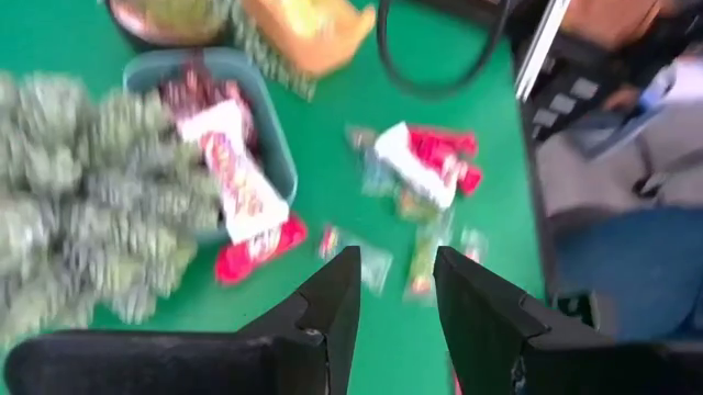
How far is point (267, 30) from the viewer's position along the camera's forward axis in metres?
0.373

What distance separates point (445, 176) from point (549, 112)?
425mm

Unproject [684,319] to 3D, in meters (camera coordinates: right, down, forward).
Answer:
(0.500, 0.180, 0.534)

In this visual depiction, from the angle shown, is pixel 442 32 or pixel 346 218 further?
pixel 442 32

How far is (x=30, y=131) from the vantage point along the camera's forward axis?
0.535 ft

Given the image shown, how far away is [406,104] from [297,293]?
392 mm

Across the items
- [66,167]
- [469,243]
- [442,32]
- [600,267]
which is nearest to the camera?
[66,167]

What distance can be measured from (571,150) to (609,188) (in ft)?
2.658

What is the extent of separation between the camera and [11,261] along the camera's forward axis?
6.29 inches

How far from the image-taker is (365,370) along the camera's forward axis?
0.971ft

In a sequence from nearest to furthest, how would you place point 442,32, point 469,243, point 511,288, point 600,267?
1. point 511,288
2. point 469,243
3. point 442,32
4. point 600,267

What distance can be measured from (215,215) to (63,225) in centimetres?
7.6

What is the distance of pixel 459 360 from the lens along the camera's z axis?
8.5cm

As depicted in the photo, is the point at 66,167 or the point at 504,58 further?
the point at 504,58

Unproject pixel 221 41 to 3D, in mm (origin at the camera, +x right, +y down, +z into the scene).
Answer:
(-123, -148, 326)

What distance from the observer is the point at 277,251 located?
0.295 m

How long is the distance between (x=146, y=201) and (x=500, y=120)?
43.7cm

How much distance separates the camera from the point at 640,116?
960 mm

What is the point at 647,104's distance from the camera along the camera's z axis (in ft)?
2.503

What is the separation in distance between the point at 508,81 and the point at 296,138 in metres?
0.343

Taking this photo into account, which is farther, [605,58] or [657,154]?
[657,154]

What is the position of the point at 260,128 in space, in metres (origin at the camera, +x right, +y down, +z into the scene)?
(-0.084, -0.064, 0.317)

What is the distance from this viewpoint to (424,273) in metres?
0.339
